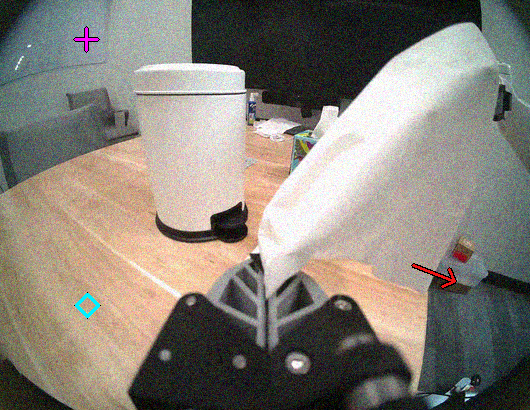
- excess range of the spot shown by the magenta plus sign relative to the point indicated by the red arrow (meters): 0.48
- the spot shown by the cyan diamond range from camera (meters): 0.24
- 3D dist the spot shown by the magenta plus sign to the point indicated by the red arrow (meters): 3.71
